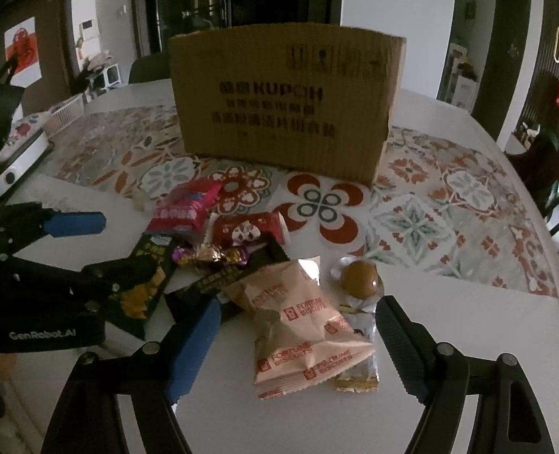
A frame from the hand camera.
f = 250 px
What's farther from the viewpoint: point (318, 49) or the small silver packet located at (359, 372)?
point (318, 49)
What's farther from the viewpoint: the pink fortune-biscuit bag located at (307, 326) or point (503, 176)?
point (503, 176)
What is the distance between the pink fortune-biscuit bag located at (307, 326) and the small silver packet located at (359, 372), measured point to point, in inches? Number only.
1.9
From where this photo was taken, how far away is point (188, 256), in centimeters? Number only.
17.5
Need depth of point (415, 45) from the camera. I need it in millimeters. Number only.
900
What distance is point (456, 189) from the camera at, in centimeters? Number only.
24.2
